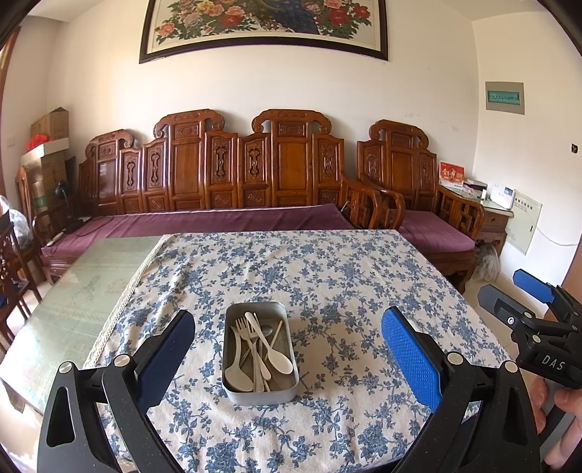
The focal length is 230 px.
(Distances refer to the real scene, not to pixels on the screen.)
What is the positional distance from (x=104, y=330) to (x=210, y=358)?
29.9 centimetres

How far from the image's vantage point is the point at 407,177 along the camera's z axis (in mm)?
1554

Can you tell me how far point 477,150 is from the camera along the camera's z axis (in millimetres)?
1551

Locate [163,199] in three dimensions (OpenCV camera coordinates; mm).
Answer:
(-888, -267, 1436)

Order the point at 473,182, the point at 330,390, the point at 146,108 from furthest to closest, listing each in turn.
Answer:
1. the point at 473,182
2. the point at 146,108
3. the point at 330,390

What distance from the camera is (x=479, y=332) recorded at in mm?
419

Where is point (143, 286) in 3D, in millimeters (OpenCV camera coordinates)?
(-426, 141, 567)

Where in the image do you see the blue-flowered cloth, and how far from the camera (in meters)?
[327, 275], 0.660 meters

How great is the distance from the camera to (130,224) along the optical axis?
1.240 m

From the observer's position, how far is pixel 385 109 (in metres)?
1.437

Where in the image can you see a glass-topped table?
(81, 287)

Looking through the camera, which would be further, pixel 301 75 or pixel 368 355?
pixel 301 75

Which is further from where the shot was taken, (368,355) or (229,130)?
(229,130)

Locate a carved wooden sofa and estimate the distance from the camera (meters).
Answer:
(229, 177), 1.456 meters

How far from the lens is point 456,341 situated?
1.351 ft

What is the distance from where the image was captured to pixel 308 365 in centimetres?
39.3

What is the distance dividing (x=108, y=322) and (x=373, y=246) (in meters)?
0.883

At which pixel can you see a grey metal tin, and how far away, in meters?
(232, 389), 0.303 meters

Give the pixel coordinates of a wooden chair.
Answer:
(5, 264)

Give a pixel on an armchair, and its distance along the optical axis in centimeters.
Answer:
(422,199), 158.9 centimeters

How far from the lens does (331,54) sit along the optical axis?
1251 mm

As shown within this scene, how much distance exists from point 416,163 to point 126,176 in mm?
2178

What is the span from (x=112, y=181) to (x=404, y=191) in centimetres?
221.4
